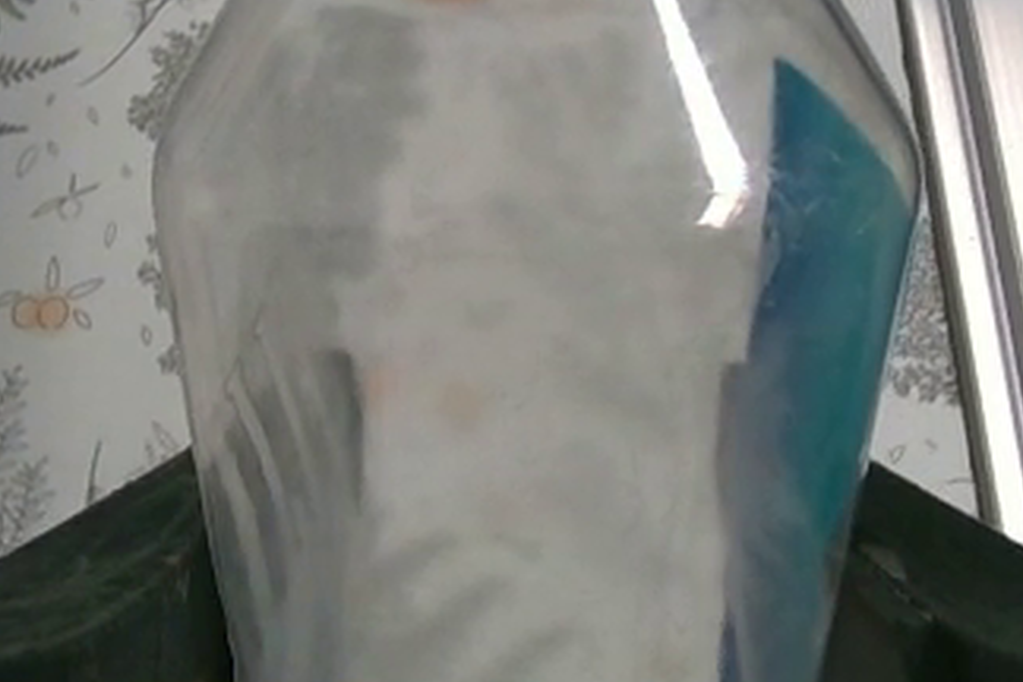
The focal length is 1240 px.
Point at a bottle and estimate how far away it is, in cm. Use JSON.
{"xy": [525, 257], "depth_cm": 7.3}
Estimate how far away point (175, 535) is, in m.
0.09
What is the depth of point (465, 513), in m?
0.08
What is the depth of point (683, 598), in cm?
8.1
